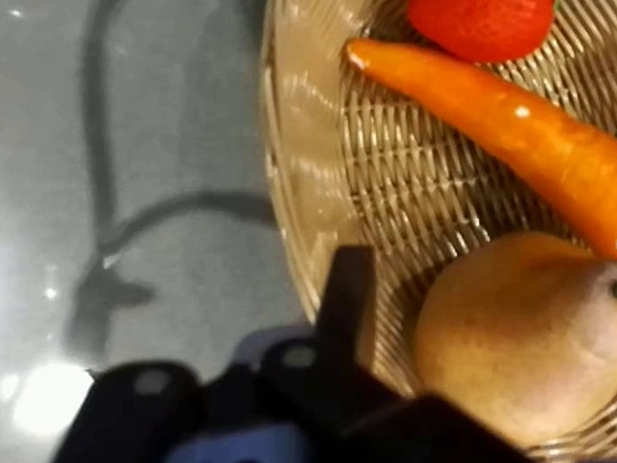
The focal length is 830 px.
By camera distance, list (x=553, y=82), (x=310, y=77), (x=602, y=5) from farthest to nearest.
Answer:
(x=553, y=82), (x=602, y=5), (x=310, y=77)

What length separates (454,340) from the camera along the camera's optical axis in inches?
9.64

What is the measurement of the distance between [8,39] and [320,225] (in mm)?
110

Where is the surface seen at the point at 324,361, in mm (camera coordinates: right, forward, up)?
(2, 116, -18)

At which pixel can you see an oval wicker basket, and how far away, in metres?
(306, 114), 0.254 metres

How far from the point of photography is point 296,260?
23.1 cm

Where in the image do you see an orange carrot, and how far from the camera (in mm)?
[540,148], 260 mm

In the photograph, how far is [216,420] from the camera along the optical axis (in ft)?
0.373

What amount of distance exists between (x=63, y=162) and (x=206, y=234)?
0.049 metres

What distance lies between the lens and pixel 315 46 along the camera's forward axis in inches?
10.07

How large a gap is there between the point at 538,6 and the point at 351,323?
0.163m

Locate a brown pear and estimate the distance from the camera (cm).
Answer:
(516,340), 22.3 cm

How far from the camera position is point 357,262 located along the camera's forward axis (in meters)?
0.147

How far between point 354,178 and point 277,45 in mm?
76

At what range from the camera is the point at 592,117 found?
30.0cm

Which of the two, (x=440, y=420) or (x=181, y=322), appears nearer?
(x=440, y=420)

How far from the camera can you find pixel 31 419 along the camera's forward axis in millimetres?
279

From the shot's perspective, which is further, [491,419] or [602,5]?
[602,5]

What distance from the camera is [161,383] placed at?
111 mm

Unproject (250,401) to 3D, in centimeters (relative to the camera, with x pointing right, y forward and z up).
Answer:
(-0.7, 11.6, -2.3)
